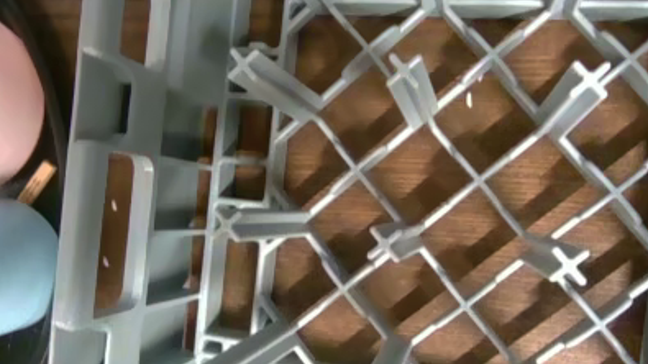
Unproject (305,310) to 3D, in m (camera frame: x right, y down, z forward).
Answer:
(-0.009, 0.065, 0.264)

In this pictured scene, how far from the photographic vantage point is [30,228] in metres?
0.290

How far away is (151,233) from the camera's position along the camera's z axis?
227mm

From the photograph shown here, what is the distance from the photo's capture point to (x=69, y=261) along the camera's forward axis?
0.190 m

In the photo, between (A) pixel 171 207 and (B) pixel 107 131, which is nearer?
(B) pixel 107 131

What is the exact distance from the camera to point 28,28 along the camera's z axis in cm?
30.5

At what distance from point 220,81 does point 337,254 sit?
102 mm

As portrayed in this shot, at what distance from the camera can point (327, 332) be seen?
0.853 ft

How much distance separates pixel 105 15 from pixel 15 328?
0.183 m

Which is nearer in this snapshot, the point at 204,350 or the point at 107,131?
the point at 107,131

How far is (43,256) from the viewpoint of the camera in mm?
289

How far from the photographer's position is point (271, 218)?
9.15 inches

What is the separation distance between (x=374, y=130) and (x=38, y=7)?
0.735ft

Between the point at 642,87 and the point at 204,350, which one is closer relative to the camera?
the point at 642,87

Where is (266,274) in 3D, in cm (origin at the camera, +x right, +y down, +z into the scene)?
(-2.9, 4.6, 26.5)

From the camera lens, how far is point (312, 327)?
0.262 meters

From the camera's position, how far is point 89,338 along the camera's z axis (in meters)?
0.204

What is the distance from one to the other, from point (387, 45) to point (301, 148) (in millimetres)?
65

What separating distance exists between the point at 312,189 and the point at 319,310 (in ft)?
0.196

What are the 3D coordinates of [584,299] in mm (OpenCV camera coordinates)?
(113, 51, 224)

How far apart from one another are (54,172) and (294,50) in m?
0.154
